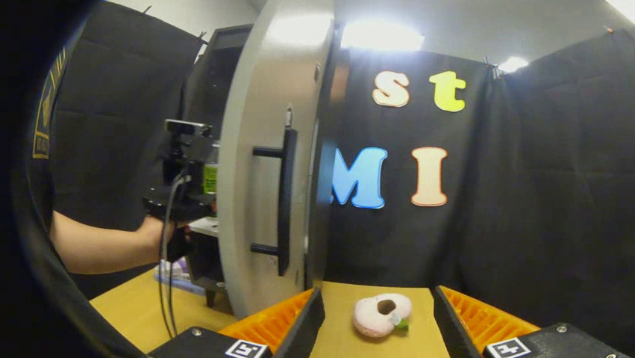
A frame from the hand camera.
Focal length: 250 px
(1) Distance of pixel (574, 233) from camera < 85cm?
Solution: Yes
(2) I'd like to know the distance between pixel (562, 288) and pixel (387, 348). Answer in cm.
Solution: approx 57cm
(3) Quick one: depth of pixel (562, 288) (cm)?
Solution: It's roughly 34cm from the lens.
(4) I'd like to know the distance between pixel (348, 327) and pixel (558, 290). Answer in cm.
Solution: Estimated: 65cm.
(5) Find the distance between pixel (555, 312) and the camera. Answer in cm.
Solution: The camera is 33cm from pixel (555, 312).
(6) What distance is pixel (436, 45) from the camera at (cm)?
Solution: Around 105cm.
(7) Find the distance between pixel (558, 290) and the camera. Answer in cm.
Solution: Around 35cm.
